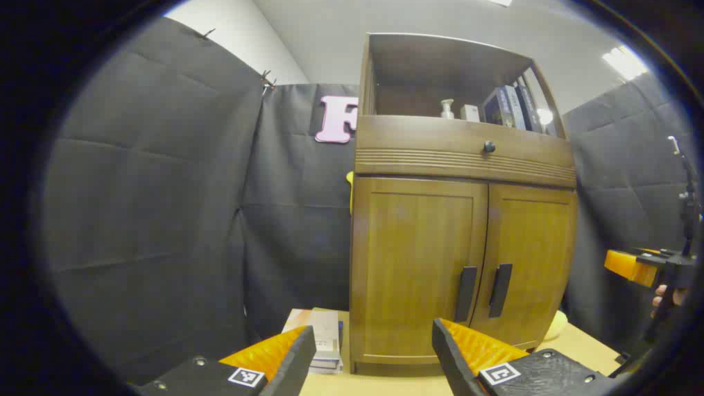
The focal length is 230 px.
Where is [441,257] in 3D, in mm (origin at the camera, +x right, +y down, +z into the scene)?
(197, 148, 443)

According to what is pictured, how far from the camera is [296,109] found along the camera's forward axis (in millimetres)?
1079

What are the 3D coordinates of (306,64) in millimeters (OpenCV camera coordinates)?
(-497, -1569, 1867)

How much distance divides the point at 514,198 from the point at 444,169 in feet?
0.63

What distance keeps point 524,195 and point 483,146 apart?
17.0 cm

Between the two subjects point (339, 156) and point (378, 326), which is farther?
point (339, 156)

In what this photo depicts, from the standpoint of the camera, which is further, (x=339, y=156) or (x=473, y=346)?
(x=339, y=156)

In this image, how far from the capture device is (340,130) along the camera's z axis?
106.1cm

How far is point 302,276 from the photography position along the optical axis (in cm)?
92.6

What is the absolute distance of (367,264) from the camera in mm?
475

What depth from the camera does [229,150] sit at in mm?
899

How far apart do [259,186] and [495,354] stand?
1.07 metres

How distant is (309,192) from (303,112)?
494 mm

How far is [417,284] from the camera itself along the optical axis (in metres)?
0.45

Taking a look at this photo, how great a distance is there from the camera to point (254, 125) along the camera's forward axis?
1044 millimetres

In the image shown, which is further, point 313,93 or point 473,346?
point 313,93

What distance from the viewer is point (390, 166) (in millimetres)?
475
